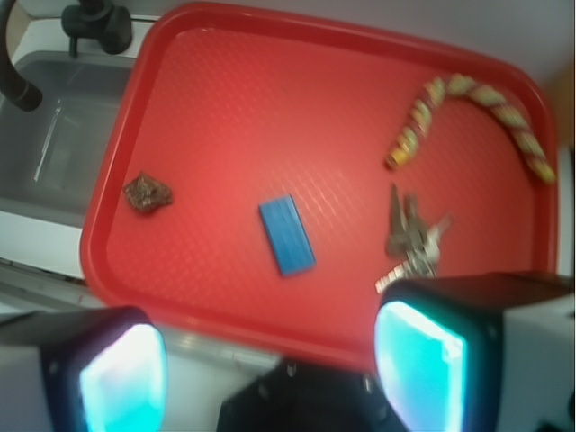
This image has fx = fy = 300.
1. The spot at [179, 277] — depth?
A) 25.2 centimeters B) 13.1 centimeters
A
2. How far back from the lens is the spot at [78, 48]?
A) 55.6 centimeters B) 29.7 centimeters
B
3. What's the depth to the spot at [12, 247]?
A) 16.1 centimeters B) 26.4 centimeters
B
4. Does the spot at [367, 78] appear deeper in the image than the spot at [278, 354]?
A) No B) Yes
B
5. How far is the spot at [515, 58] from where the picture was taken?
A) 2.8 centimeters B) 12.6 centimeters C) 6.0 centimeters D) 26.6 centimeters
D
